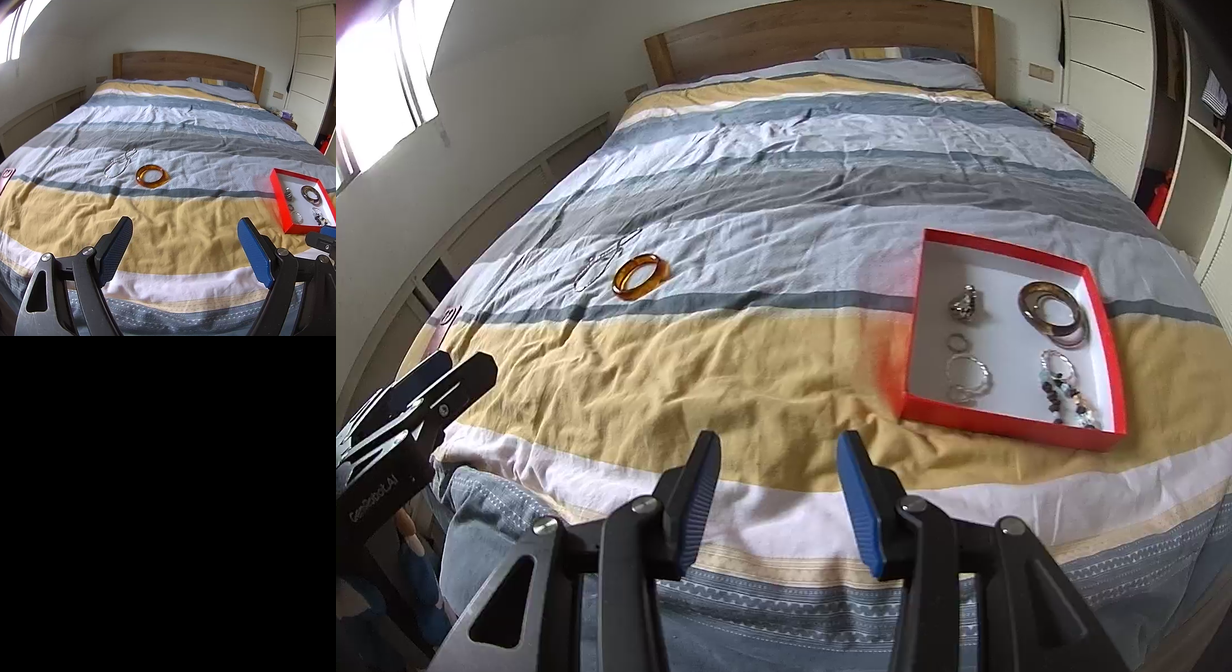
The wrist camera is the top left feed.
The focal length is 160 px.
<question>Tell which is farther away: the spot at (172, 51) or the bed at (171, 220). Answer in a sentence.</question>
<answer>I'd go with the spot at (172, 51).</answer>
<question>Tell which is farther away: the spot at (310, 210) or the spot at (258, 57). Answer in a sentence.</question>
<answer>I'd go with the spot at (258, 57).</answer>
<question>Tell which is farther away: the spot at (257, 261) or the spot at (271, 198). Answer in a sentence.</question>
<answer>I'd go with the spot at (271, 198).</answer>
<question>Tell which is farther away: the spot at (117, 213) or the spot at (116, 304). Answer in a sentence.</question>
<answer>I'd go with the spot at (117, 213).</answer>
<question>If I drew a straight line from the spot at (310, 210) to the bed at (171, 220), how long would it be? Tell me briefly.</question>
<answer>Estimated: 16 in.</answer>
